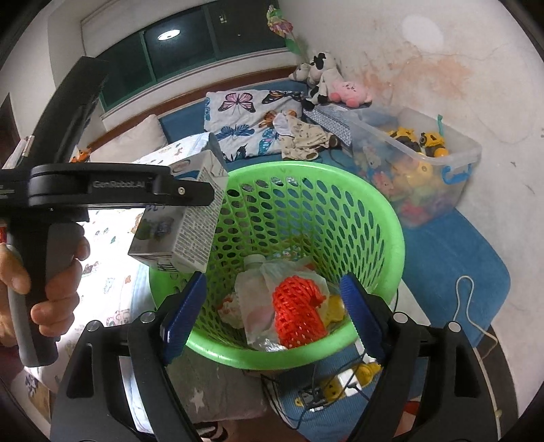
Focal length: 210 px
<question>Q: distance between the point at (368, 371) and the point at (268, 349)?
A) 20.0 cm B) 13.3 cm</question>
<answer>A</answer>
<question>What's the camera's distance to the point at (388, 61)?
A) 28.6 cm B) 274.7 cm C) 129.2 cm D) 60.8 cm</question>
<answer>D</answer>
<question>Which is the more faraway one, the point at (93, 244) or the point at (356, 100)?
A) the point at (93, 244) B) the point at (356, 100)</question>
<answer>B</answer>
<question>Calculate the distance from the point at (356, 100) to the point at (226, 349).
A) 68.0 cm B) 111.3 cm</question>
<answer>B</answer>
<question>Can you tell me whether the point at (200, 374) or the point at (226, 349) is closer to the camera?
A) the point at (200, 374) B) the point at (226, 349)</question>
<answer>B</answer>
